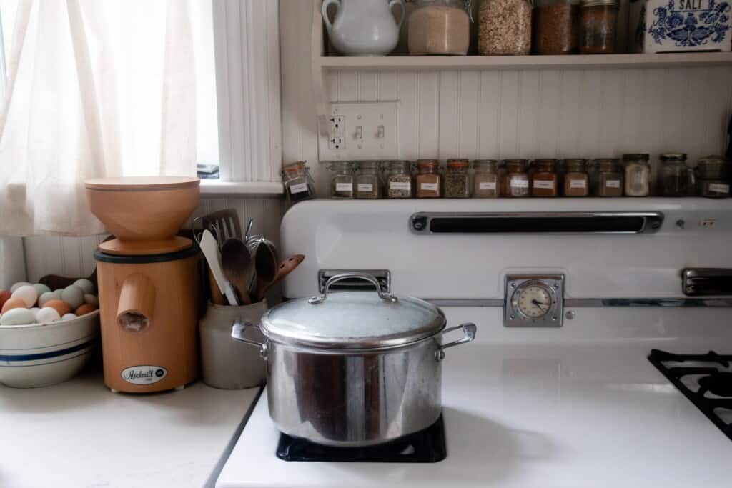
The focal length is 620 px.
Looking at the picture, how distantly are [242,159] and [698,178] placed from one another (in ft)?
3.13

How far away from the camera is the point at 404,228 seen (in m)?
1.26

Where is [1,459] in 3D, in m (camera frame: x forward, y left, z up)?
(0.90, 0.53, -0.31)

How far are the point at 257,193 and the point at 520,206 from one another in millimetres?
555

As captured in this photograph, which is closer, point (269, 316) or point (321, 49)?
point (269, 316)

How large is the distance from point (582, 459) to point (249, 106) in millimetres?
921

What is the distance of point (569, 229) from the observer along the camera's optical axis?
123 centimetres

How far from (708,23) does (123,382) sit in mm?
1276

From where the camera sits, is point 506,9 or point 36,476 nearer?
point 36,476

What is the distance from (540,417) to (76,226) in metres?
0.98

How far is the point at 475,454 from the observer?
34.8 inches

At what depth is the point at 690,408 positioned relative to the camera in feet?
3.30

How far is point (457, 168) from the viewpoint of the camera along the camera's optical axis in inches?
49.6

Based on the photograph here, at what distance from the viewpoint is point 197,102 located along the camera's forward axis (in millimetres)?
1417

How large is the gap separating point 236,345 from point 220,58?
0.60 meters

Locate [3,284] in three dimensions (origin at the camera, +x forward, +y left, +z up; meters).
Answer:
(1.36, 0.80, -0.09)

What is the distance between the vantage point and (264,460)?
87cm

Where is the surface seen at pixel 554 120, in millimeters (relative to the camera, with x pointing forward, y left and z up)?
(1318, -403, 265)

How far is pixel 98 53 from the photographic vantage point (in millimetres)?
1261

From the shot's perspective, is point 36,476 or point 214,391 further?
point 214,391

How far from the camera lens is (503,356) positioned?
124 cm
